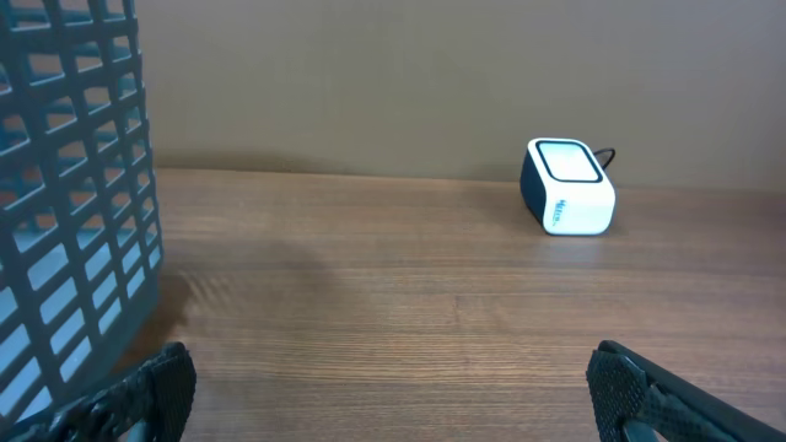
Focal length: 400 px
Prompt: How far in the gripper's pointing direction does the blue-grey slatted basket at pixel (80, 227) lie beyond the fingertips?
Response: About 12.7cm.

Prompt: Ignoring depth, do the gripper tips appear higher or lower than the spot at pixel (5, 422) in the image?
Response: Higher.

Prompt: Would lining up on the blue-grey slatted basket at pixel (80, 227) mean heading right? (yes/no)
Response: no

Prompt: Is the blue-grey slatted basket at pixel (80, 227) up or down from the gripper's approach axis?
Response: Down.

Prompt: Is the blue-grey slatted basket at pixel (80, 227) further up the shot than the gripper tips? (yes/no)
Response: Yes.

